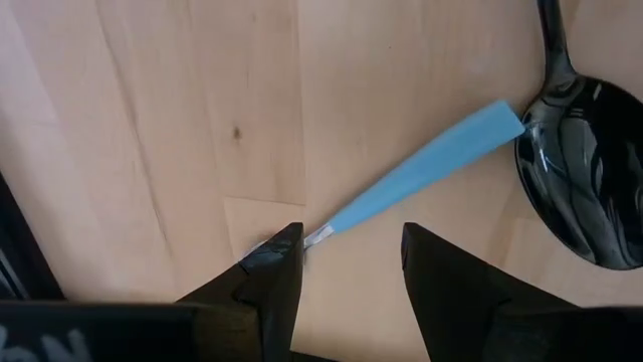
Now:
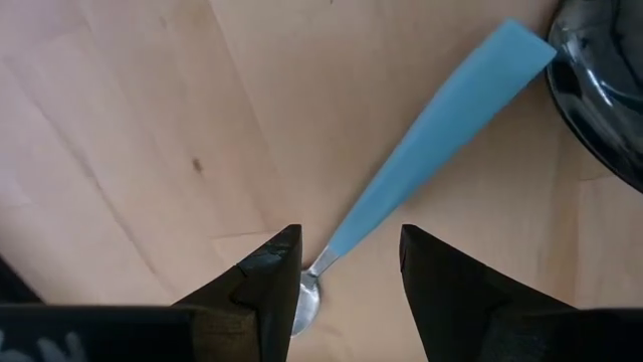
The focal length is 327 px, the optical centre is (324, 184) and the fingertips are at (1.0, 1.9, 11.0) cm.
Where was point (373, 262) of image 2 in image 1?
[363, 242]
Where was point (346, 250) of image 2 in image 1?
[342, 229]
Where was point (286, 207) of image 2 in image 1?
[300, 185]
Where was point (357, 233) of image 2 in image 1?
[355, 218]
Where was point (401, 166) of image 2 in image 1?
[404, 174]
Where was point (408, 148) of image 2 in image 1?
[413, 163]
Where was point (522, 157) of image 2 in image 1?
[486, 192]
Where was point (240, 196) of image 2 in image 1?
[265, 168]
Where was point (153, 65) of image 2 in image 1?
[230, 46]
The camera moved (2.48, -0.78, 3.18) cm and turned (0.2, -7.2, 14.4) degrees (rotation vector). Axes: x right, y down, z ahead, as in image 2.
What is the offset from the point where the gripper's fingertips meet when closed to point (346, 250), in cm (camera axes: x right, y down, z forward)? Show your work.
Same point in image 1: (342, 229)
Lens distortion: small
Corrected for the turn = (342, 229) rotated by (-0.2, 7.2, -14.4) degrees = (394, 220)
Shift in x = 394 − 346 = 48 px
Pixels from centre = 394 − 324 = 70 px
Depth = (focal length × move right − pixels from centre × move ahead) / shift = (327 × 2.48 − 70 × 3.18) / 48 = (810.96 − 222.6) / 48 = 588.36 / 48 = 12.3 cm
Right of the camera = (x − centre x) × depth / focal length = (346 − 324) × 12.3 / 327 = 0.8 cm
Down from the camera = (y − centre y) × depth / focal length = (250 − 184) × 12.3 / 327 = 2.5 cm
From the fingertips = (right, down, depth) − fingertips = (0.8, 2.5, 12.3) − (1.0, 1.9, 11.0) = (-0.2, 0.6, 1.3) cm
Is that point where the fingertips would close? maybe
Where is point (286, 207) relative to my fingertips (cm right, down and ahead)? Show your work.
Same point in image 1: (300, 185)
Lens distortion: small
Corrected for the turn = (300, 185) rotated by (-0.2, 7.2, -14.4) degrees = (342, 187)
Shift in x = 342 − 286 = 56 px
Pixels from centre = 342 − 324 = 18 px
Depth = (focal length × move right − pixels from centre × move ahead) / shift = (327 × 2.48 − 18 × 3.18) / 56 = (810.96 − 57.24) / 56 = 753.72 / 56 = 13.5 cm
Right of the camera = (x − centre x) × depth / focal length = (286 − 324) × 13.5 / 327 = -1.6 cm
Down from the camera = (y − centre y) × depth / focal length = (207 − 184) × 13.5 / 327 = 0.9 cm
From the fingertips = (right, down, depth) − fingertips = (-1.6, 0.9, 13.5) − (1.0, 1.9, 11.0) = (-2.6, -1.0, 2.5) cm
Is that point where the fingertips would close? no
